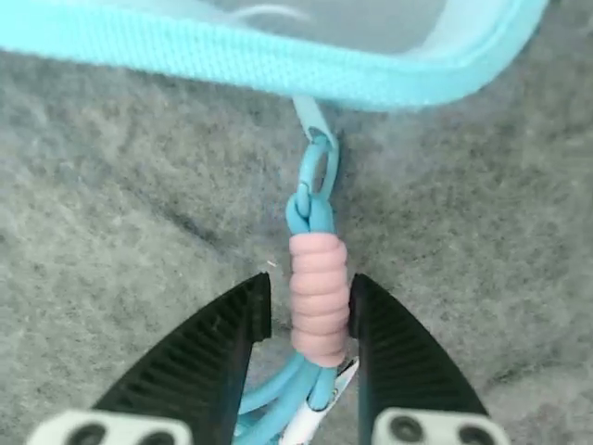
Operator: Report the depth value at the pink pull-bead near (320, 294). Measure in mm. Roughly is fine.
Robot: 116
Operator: Tell me how long the pink pull-bead near (320, 294) is, end to end. Measure in mm. Roughly is fine.
Robot: 39
Operator: How wide do my fingers need to spread to hold the pink pull-bead near (320, 294) in mm? Roughly is fine.
Robot: 16
